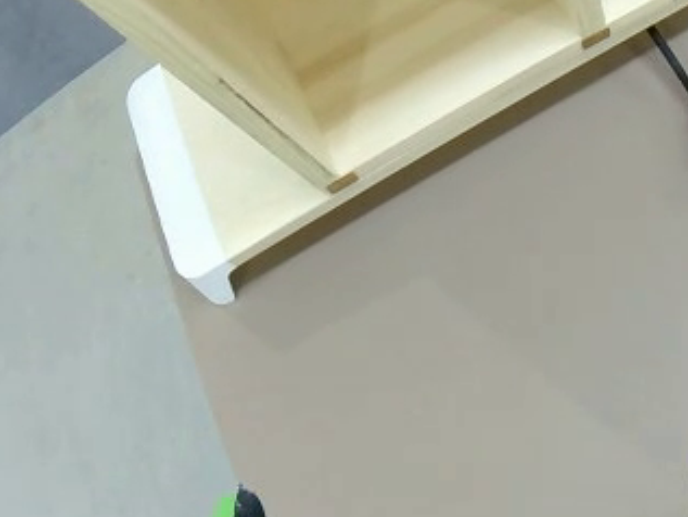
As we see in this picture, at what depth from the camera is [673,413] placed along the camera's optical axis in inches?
17.86

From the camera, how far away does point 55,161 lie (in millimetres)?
1856

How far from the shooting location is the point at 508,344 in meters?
0.507

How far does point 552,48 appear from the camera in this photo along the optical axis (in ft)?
1.556

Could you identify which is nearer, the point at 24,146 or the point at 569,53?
the point at 569,53

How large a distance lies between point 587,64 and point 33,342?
1.536 m

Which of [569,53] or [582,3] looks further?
[569,53]

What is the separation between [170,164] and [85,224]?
126.8 cm

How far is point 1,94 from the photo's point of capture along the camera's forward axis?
6.702ft

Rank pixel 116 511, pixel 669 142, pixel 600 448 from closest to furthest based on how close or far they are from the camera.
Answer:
pixel 600 448
pixel 669 142
pixel 116 511

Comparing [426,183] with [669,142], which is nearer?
[669,142]

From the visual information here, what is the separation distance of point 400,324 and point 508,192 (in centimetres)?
11.8

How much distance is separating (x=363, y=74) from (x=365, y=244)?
12.2cm

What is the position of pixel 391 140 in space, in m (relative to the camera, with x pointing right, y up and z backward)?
(0.030, 0.076, -0.502)

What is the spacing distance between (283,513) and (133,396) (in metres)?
1.132

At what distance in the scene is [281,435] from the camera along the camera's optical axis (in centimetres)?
55.3

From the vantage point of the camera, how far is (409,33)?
1.699 feet

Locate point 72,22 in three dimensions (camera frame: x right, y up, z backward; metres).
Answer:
(-0.742, 0.635, -1.988)

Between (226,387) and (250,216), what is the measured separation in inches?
5.15

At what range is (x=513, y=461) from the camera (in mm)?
486

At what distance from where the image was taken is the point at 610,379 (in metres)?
0.476

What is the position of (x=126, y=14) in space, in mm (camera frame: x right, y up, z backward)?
(-94, 104, -317)

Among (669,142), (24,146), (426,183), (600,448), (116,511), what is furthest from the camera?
(24,146)
